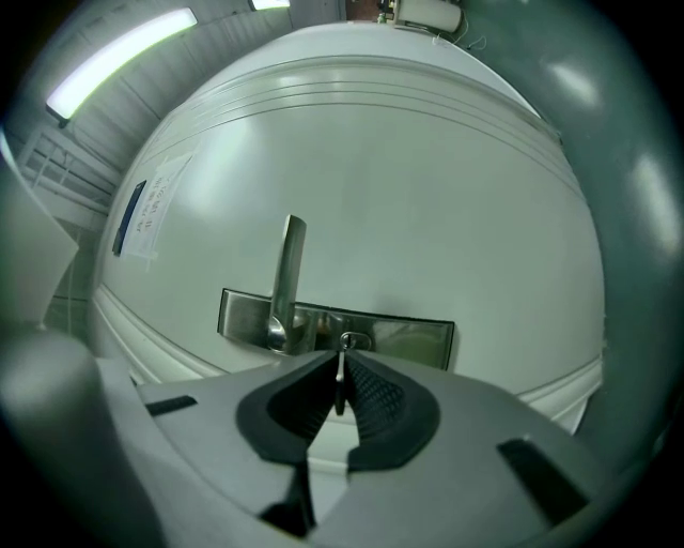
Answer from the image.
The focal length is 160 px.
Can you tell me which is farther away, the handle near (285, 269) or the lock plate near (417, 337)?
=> In this photo, of the handle near (285, 269) and the lock plate near (417, 337), the more distant one is the lock plate.
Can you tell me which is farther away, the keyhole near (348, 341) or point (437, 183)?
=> In this photo, of the keyhole near (348, 341) and point (437, 183), the more distant one is point (437, 183).
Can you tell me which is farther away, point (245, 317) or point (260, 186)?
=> In this photo, of point (245, 317) and point (260, 186), the more distant one is point (260, 186).
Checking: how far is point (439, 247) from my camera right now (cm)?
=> From the lens, point (439, 247) is about 20.3 cm away.
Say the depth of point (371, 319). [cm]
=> Point (371, 319) sits 18.4 cm from the camera.
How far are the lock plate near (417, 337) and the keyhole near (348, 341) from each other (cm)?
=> The Euclidean distance from the lock plate near (417, 337) to the keyhole near (348, 341) measures 8.4 cm.
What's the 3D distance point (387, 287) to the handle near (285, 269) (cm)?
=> As the crow flies, point (387, 287) to the handle near (285, 269) is 12.3 cm.
